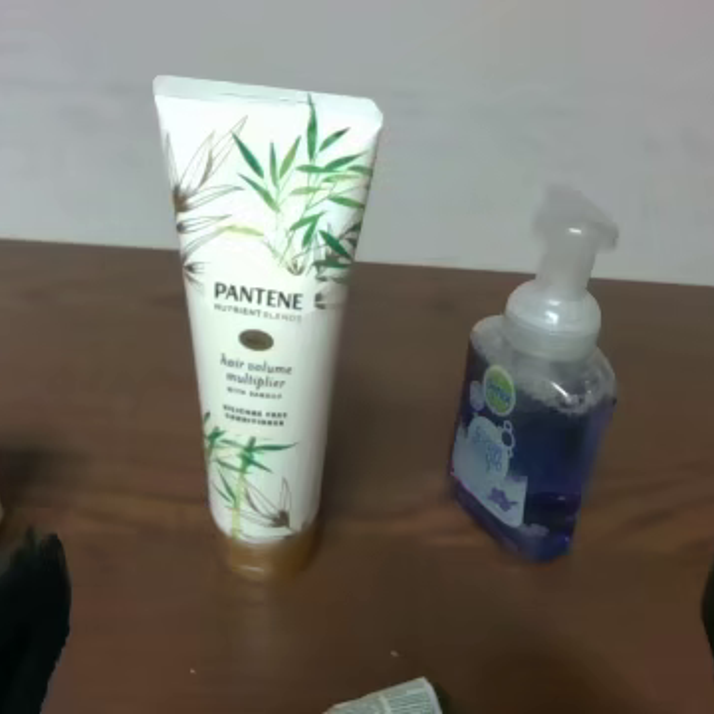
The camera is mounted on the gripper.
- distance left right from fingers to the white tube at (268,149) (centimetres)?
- left: 3.9cm
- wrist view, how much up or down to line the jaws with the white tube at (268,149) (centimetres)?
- up: 4.5cm
